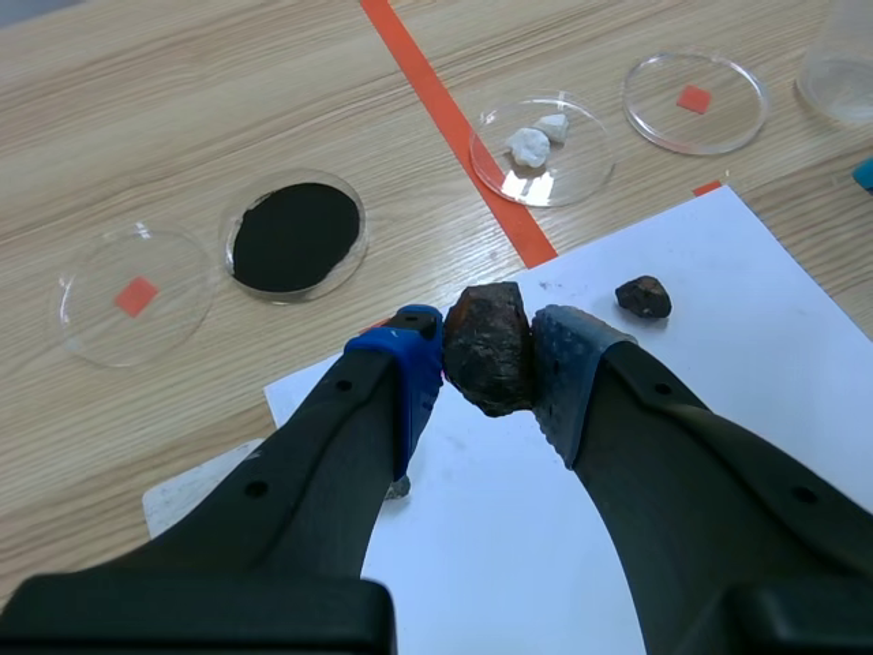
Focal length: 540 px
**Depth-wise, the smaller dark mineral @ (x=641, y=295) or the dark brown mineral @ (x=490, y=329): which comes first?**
The nearer one is the dark brown mineral.

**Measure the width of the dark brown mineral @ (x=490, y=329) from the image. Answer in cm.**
roughly 2.3 cm

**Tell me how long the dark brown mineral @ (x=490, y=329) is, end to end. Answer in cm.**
Around 3.4 cm long.

